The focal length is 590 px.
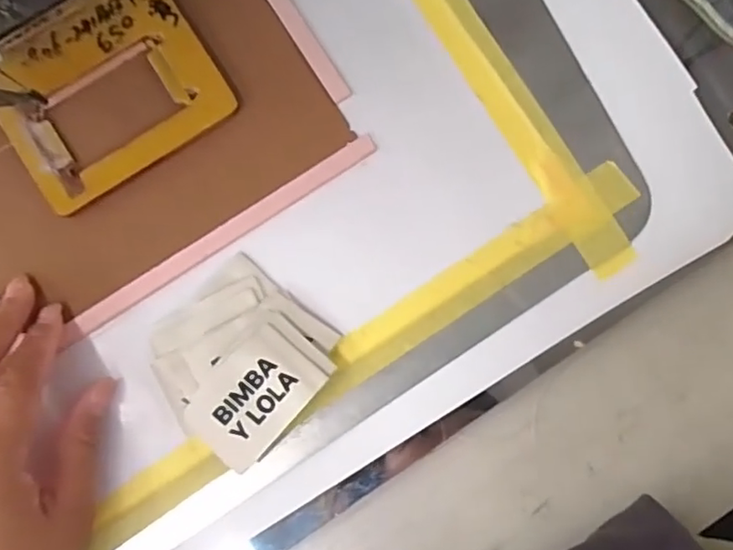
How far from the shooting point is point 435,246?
0.978 feet

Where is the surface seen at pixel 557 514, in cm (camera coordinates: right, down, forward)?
(9.9, 12.4, 28.7)

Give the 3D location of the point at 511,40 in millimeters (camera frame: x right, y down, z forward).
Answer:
(76, -120, 307)

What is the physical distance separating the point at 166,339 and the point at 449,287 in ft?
0.465

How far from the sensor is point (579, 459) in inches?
11.40

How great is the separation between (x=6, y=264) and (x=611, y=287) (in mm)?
303

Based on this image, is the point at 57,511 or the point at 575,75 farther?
the point at 575,75

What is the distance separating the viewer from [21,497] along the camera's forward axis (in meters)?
0.254

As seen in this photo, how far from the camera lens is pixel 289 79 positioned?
0.317 m

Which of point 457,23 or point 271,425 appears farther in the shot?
point 457,23

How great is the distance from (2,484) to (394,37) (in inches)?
10.67

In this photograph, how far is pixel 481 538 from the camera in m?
0.291

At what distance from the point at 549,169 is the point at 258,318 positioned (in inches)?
6.38

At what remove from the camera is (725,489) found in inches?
11.03

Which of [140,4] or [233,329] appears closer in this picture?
[233,329]

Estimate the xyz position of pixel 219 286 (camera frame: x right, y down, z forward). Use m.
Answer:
(-0.071, 0.006, 0.299)

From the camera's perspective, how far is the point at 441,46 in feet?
1.030

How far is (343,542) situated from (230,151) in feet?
0.681

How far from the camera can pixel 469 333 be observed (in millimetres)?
289

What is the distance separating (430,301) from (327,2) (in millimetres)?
166

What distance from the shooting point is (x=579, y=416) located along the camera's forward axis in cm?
29.2
